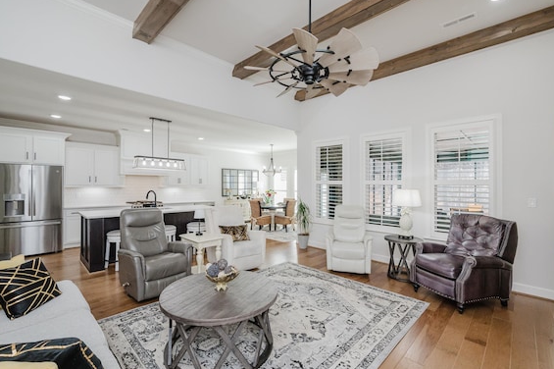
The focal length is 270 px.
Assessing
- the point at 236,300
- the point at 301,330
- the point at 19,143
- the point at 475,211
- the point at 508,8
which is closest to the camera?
the point at 236,300

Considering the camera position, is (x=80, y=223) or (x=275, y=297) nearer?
(x=275, y=297)

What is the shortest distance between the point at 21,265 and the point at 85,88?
2.20 meters

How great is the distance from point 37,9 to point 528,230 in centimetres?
613

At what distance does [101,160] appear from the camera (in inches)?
250

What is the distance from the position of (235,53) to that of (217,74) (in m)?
0.47

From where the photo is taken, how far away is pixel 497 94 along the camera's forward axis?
363 centimetres

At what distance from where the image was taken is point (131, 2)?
3.01m

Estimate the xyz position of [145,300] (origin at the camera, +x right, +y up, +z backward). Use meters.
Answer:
(-1.54, -1.37, -3.26)

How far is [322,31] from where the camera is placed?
323 centimetres

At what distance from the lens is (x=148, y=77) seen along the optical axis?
3617 mm

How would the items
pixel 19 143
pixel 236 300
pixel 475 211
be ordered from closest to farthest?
pixel 236 300
pixel 475 211
pixel 19 143

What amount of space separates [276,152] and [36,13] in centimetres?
858

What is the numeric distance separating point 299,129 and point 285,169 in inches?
183

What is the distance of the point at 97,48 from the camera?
318cm

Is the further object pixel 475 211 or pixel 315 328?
pixel 475 211

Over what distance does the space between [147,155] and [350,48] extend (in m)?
5.90

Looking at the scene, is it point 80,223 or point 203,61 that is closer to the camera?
point 203,61

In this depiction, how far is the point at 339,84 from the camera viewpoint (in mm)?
2777

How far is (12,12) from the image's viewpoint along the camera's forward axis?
2656 mm

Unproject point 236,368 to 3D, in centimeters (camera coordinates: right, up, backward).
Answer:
(-30, -137, -207)

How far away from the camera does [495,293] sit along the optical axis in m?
3.05

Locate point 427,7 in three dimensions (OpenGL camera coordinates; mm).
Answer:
(1688, 1990, -3026)
